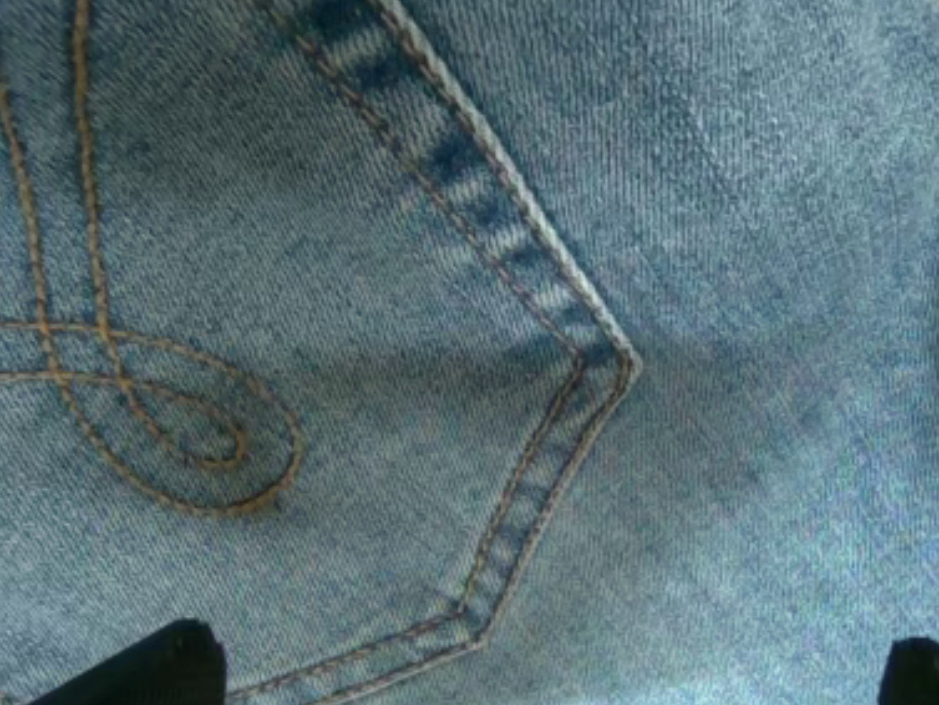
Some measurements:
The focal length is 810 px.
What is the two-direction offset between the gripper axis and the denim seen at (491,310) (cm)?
0.9cm to the left, 2.7cm up
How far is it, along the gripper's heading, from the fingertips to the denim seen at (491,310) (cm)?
Approximately 4.6cm
